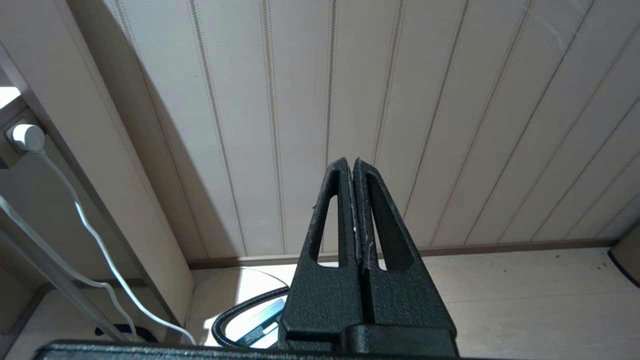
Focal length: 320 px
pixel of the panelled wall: 400,100
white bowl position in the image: not in this picture
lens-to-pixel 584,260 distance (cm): 112
